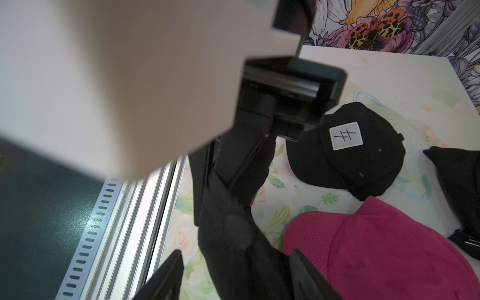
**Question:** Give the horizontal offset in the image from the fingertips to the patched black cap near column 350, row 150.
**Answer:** Right 8.5 in

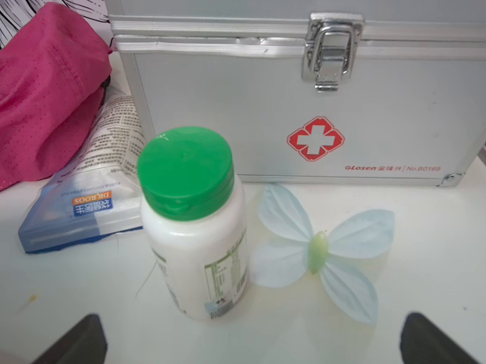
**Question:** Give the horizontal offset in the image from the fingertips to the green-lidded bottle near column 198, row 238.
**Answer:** Left 0.9 in

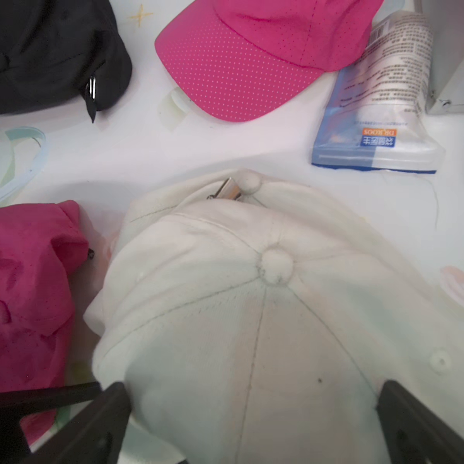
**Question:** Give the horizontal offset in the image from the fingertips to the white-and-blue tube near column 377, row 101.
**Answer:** Right 3.7 in

